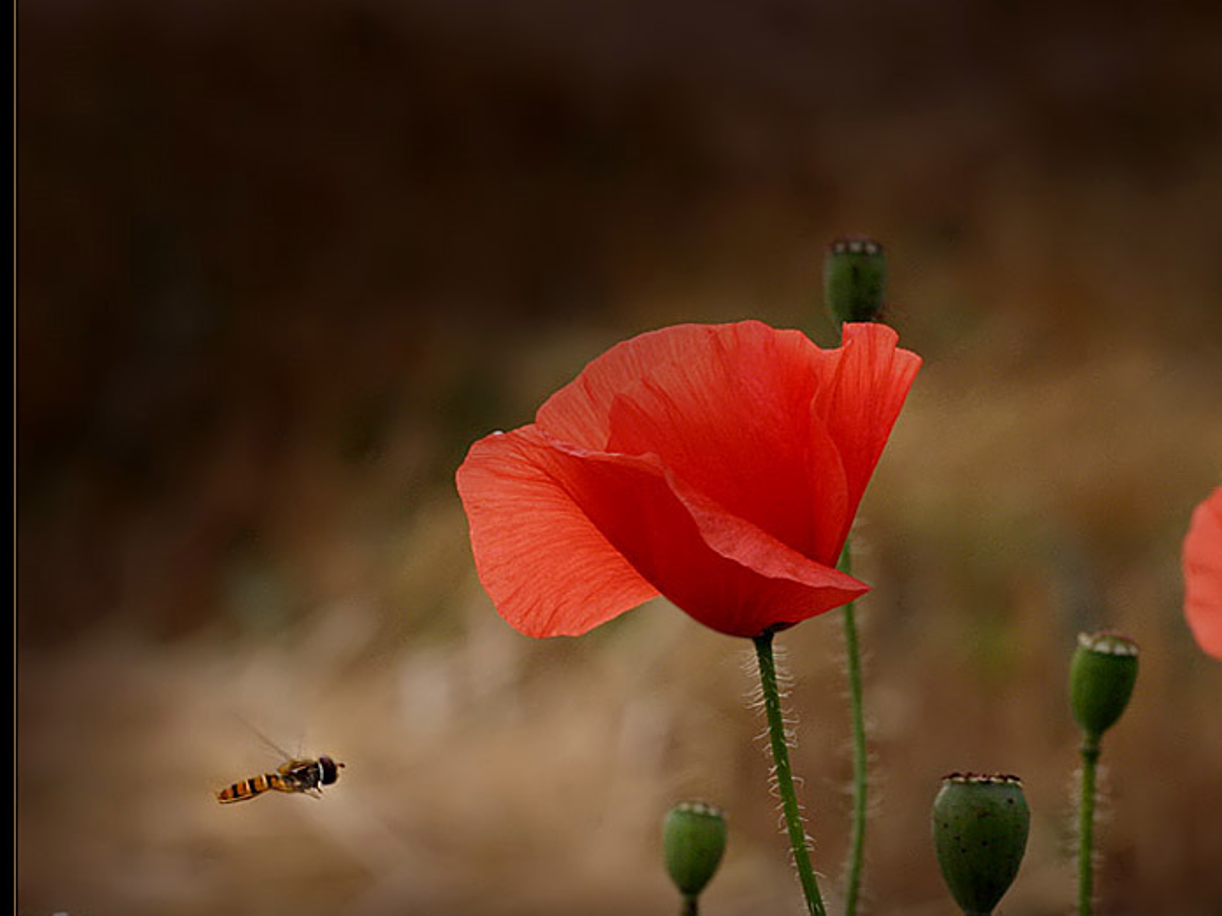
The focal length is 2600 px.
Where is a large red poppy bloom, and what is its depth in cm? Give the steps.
Position in the image: (686, 480)
Opposite edges: (475, 558), (918, 368)
Apparent size = √((918 - 475)² + (558 - 368)²) = 482 px
True size ≈ 4.9 cm
Distance = focal length · true size / apparent size = 2600 · 4.9 / 482 = 26.4 cm
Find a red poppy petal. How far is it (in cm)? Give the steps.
Position in the image: (695, 545)
Opposite edges: (544, 458), (821, 612)
Apparent size = √((821 - 544)² + (612 - 458)²) = 317 px
True size ≈ 3.1 cm
Distance = focal length · true size / apparent size = 2600 · 3.1 / 317 = 25.4 cm
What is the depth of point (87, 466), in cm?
39.0
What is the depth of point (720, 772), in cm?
39.2
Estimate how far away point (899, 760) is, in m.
0.394
